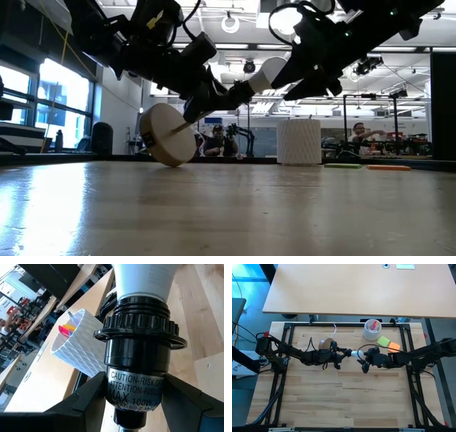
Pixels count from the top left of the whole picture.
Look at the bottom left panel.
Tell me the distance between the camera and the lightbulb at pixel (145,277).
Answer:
3.3 in
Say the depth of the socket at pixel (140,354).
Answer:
3.1 in
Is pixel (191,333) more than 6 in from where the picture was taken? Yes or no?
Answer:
yes
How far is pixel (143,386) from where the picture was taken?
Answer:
3.1 in
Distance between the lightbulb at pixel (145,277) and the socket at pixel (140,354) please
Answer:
1.6 in
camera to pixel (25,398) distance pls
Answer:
31.3 in
